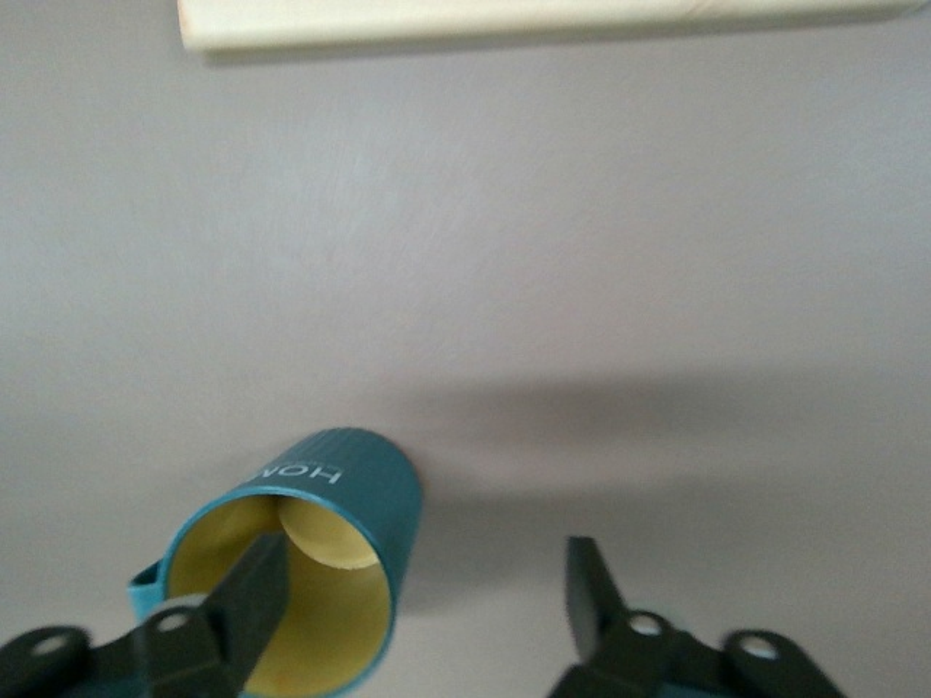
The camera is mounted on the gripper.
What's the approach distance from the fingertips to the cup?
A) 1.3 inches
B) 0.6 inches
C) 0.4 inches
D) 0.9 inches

A

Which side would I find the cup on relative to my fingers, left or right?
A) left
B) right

A

